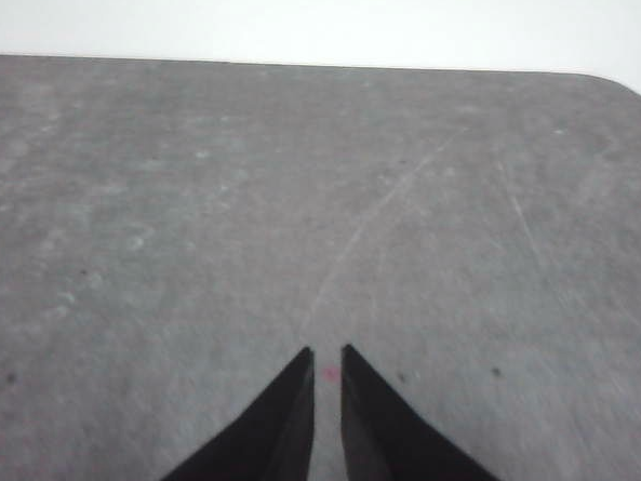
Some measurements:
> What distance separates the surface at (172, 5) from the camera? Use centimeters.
62.2cm
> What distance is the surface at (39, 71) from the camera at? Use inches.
23.9in
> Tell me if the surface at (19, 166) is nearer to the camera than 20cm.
no
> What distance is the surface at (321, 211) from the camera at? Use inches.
15.2in
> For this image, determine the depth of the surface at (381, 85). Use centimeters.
63.0cm
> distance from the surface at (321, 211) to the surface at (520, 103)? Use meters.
0.352m
